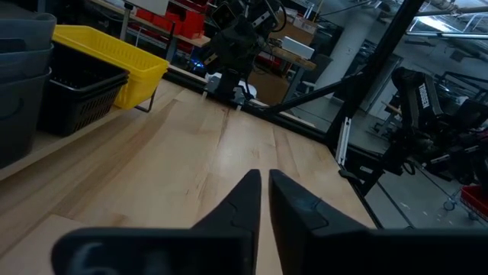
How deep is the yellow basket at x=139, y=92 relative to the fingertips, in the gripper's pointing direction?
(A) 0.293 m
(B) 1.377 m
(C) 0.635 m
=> A
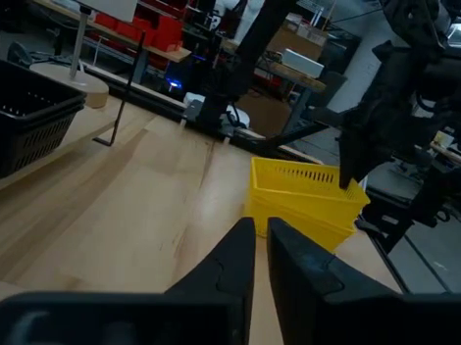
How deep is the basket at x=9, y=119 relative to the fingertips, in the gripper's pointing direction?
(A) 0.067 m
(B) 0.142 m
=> B
